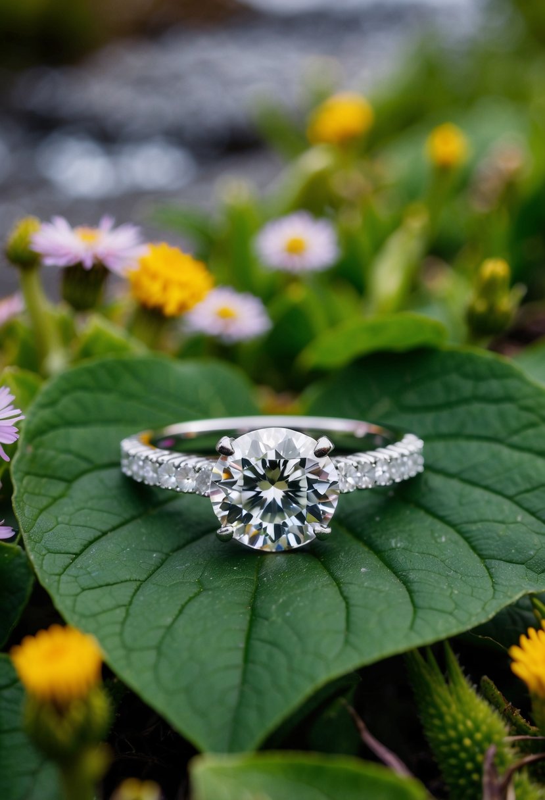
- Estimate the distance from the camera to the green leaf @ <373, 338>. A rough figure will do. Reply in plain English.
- Measured from the camera, the green leaf @ <373, 338> is 89 mm away.
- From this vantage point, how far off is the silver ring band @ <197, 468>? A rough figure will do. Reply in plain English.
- The distance from the camera to the silver ring band @ <197, 468> is 78 mm.
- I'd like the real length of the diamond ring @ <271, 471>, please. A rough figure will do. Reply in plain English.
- The object referred to as the diamond ring @ <271, 471> is roughly 22 mm long.
